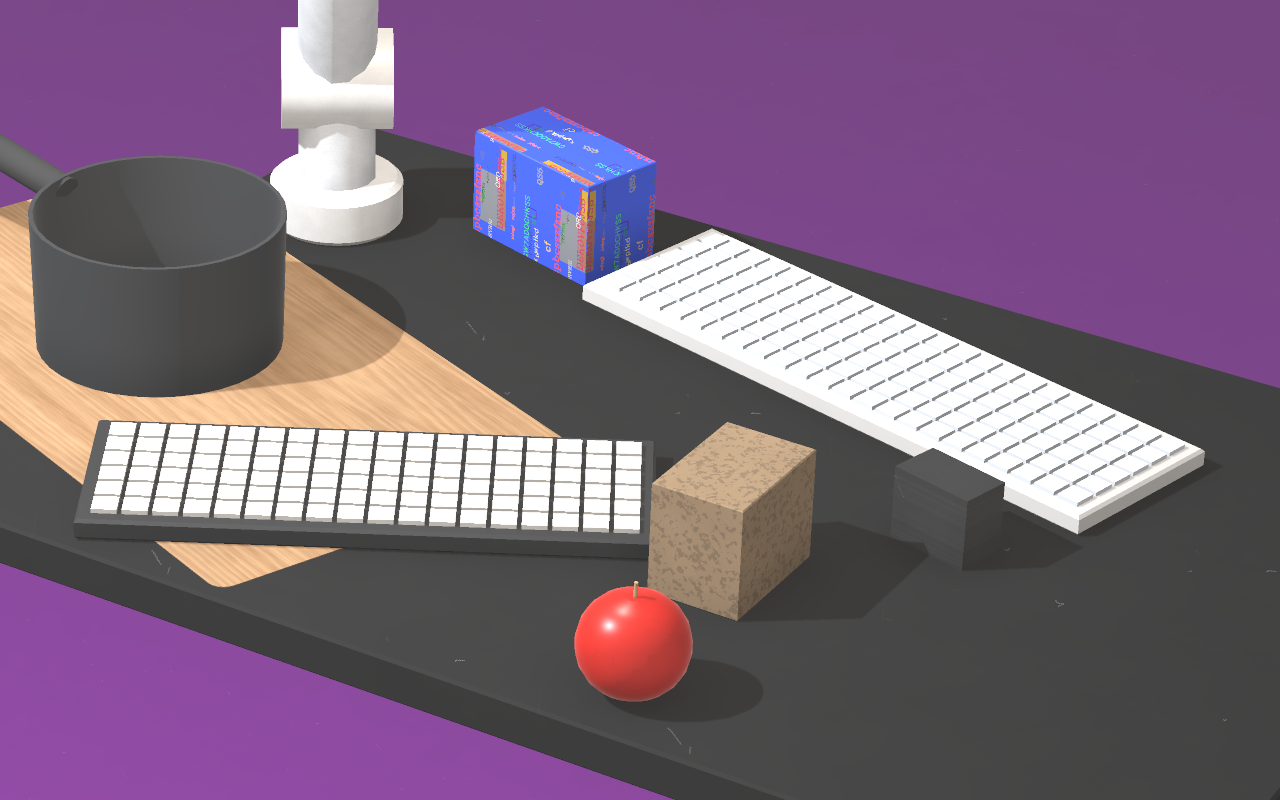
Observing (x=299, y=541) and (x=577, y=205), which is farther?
(x=577, y=205)

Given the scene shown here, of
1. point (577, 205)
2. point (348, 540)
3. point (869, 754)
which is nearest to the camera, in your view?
point (869, 754)

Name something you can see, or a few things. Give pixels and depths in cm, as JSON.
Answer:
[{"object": "pot", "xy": [149, 307], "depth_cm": 286.9}, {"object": "box", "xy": [731, 520], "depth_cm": 265.4}]

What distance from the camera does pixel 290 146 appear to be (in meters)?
5.13

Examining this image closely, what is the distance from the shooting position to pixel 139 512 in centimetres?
274.0

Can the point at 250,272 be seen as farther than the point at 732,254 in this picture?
No

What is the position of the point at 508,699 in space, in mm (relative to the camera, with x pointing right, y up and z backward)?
(-77, -175, -2599)

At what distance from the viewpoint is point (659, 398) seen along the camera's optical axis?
292.8cm

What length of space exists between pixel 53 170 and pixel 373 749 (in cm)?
115.7

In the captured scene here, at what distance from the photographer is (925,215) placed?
5028mm

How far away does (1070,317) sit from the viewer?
4.82m

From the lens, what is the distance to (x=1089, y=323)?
15.780ft

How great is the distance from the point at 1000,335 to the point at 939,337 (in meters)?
0.06

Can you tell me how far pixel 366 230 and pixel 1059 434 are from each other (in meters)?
0.54

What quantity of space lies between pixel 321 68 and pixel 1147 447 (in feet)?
2.08

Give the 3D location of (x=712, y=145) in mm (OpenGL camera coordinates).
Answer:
(84, 296, -5170)

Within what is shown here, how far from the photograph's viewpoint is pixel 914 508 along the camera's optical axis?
9.049 feet

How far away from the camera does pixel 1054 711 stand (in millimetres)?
2608
